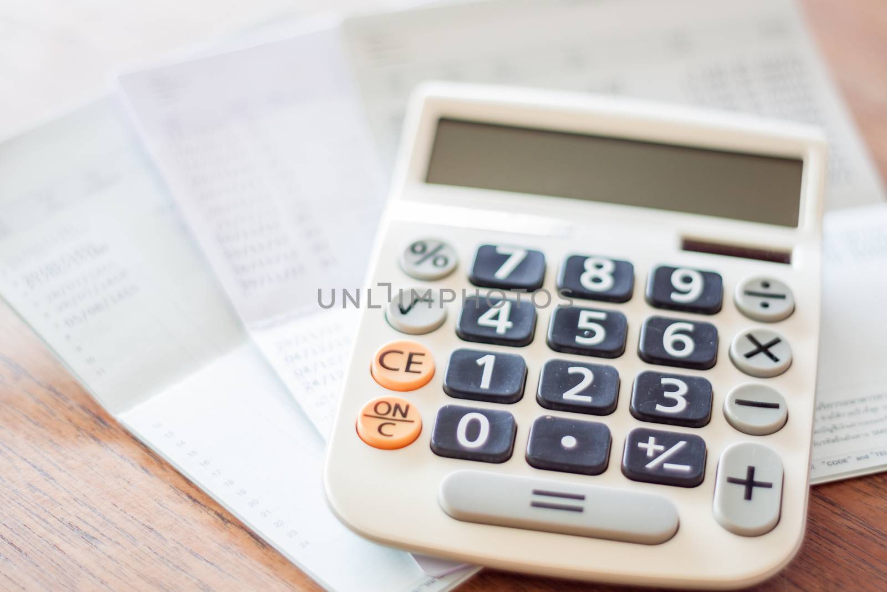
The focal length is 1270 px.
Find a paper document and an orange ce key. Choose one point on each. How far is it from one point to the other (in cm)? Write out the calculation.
Paper document: pixel (273, 191), depth ≈ 36.8 cm
Orange ce key: pixel (403, 365), depth ≈ 30.2 cm
Gap in the image plane ≈ 6.1 cm
Depth gap = 36.8 - 30.2 = 6.6 cm
Total distance = √(gap in the image plane² + depth gap²) = √(6.1² + 6.6²) = 9.0 cm
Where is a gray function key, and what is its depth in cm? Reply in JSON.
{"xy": [558, 507], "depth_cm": 28.0}
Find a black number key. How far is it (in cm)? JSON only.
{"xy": [569, 445], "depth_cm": 28.9}
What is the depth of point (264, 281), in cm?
34.8
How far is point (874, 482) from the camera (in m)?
0.306
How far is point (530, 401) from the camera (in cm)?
29.8
